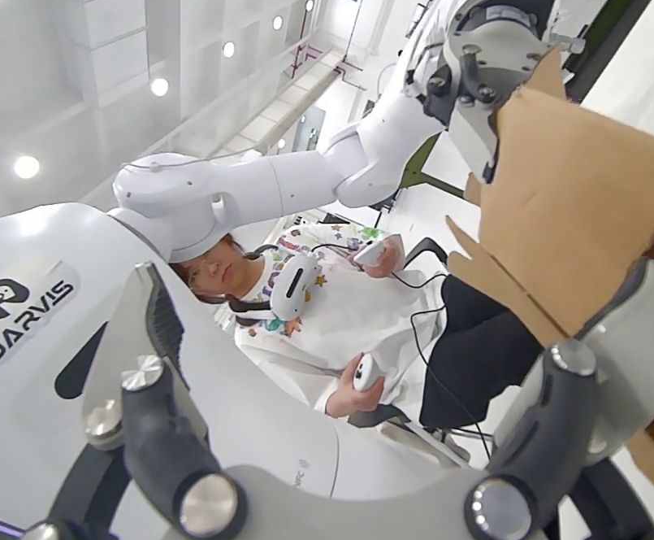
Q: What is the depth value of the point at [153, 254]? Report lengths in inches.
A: 16.6 inches.
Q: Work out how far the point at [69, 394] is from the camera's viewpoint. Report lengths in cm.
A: 31.3 centimeters.
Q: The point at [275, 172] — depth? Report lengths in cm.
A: 55.0 centimeters.
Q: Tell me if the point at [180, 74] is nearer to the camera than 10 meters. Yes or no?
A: Yes.
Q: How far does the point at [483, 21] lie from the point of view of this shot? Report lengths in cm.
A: 23.3 centimeters.
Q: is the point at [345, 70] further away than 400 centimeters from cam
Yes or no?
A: Yes.
